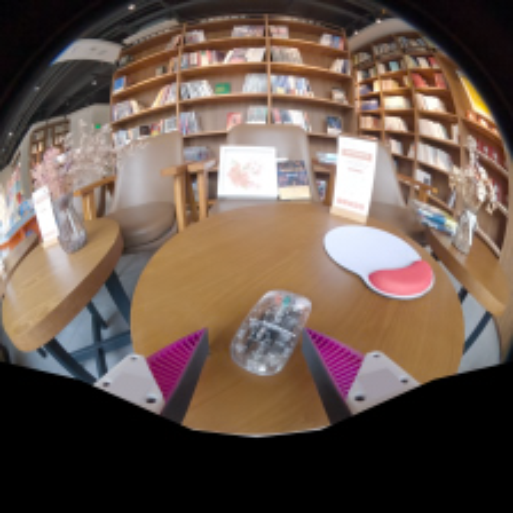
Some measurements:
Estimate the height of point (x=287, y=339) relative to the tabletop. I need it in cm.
approximately 1.7cm
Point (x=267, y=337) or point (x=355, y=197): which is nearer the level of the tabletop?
point (x=267, y=337)
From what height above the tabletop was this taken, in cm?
approximately 18.8cm
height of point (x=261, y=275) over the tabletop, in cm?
approximately 0.0cm
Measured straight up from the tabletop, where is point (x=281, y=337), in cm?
approximately 1.8cm
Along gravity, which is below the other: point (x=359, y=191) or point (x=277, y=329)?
point (x=277, y=329)
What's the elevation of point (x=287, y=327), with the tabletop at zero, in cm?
approximately 1.8cm
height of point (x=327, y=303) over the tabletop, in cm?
approximately 0.0cm
